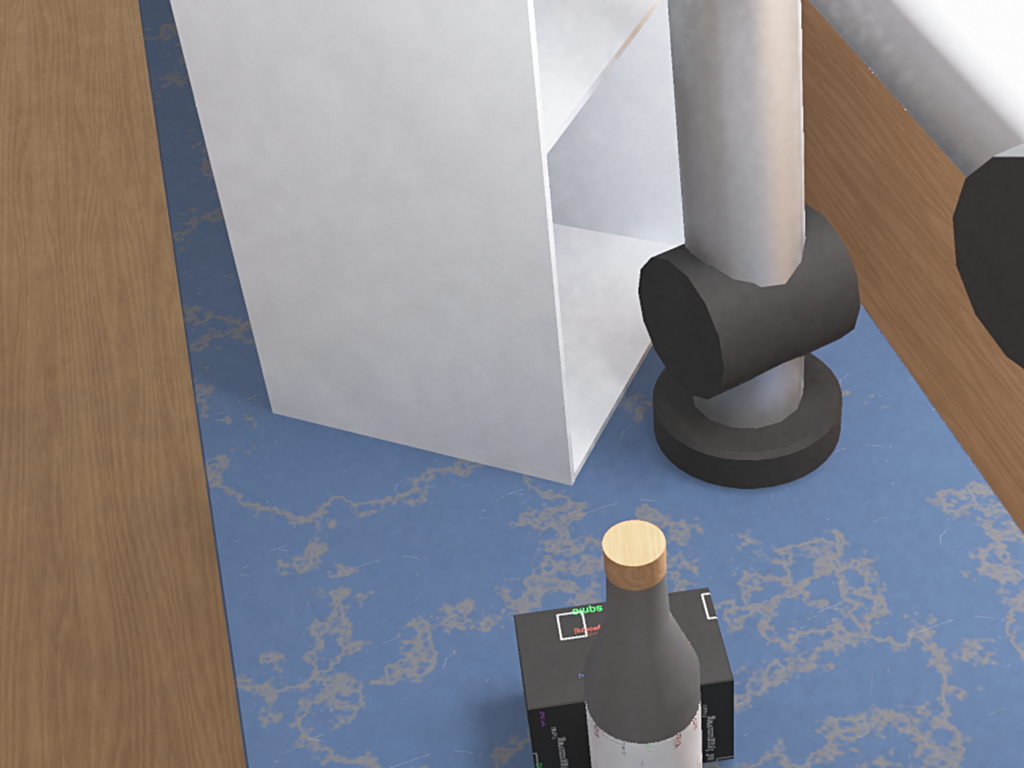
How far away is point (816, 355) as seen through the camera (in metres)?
1.21

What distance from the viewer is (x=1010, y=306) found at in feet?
2.18

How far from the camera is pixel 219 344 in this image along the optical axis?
1286mm

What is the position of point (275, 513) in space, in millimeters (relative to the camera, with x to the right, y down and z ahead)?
(-168, 92, 1130)

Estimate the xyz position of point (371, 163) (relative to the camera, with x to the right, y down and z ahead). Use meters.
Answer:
(-0.089, -0.140, 1.010)

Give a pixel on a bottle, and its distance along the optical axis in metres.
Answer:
(641,663), 0.786 metres

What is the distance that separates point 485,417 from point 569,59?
256 millimetres

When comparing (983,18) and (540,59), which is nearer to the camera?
(983,18)

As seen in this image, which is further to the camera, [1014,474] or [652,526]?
[1014,474]

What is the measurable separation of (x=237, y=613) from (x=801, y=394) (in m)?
0.42

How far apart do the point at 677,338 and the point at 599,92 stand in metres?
0.28

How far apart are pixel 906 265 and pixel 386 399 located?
749mm

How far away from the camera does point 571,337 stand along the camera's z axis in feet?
4.08

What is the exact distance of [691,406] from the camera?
3.690 feet

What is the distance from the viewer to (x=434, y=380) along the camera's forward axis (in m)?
1.11

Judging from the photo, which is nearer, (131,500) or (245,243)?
(245,243)

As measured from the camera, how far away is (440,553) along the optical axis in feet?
3.56

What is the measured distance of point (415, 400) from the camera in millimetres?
1137
